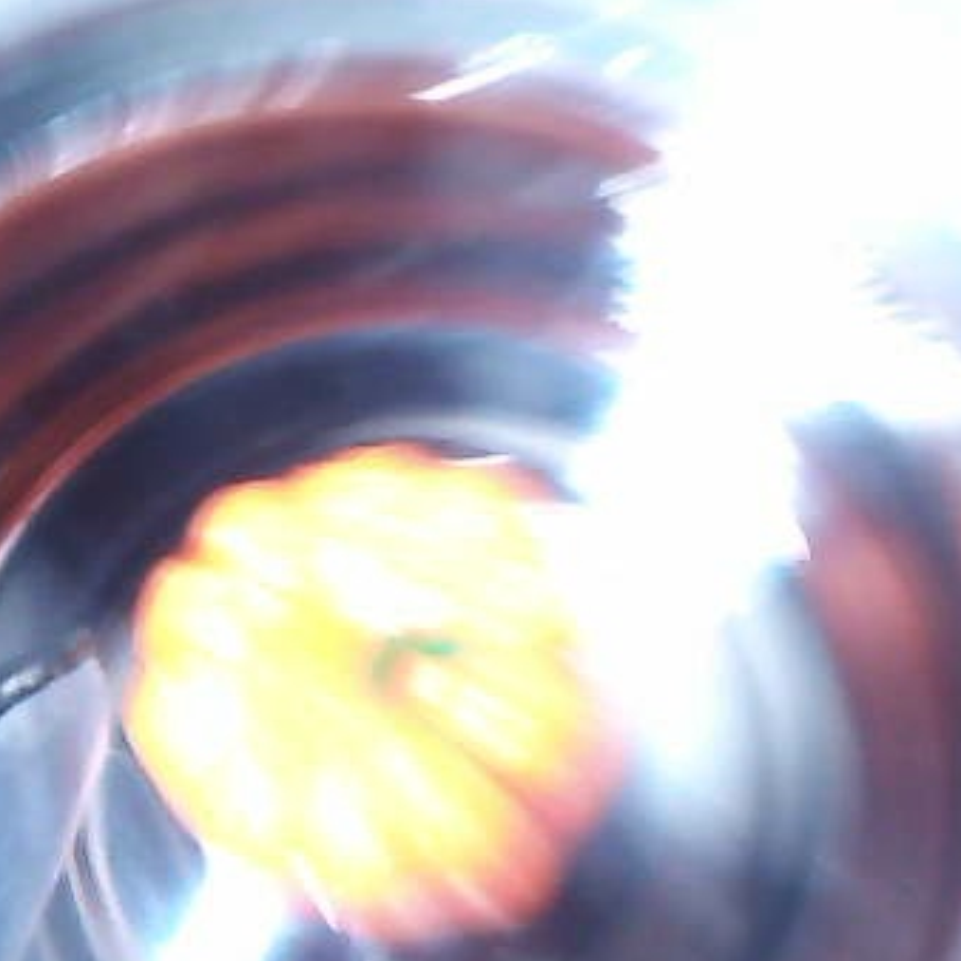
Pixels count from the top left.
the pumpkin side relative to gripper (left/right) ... left
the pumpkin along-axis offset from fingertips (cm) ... 6.3
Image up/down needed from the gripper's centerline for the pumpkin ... down
